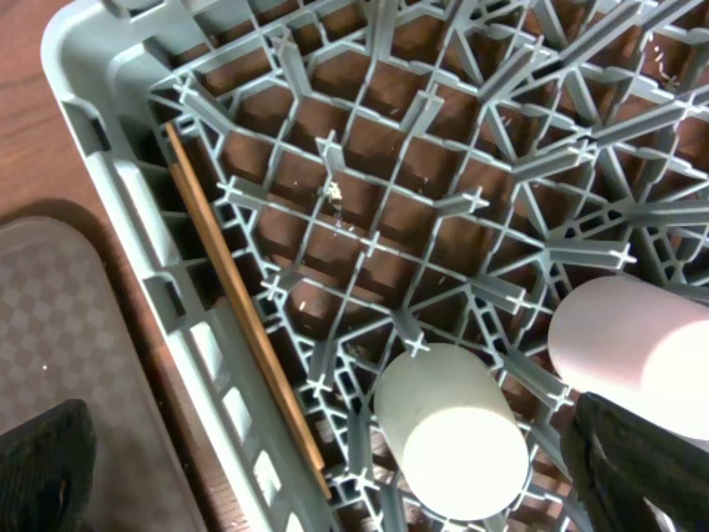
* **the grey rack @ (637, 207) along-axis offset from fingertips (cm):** 20.7
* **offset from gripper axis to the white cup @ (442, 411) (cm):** right 5.5, then down 8.2
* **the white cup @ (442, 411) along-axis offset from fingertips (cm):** 10.1
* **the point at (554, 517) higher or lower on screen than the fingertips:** lower
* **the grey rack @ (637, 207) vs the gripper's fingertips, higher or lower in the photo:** higher
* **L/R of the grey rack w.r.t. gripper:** right
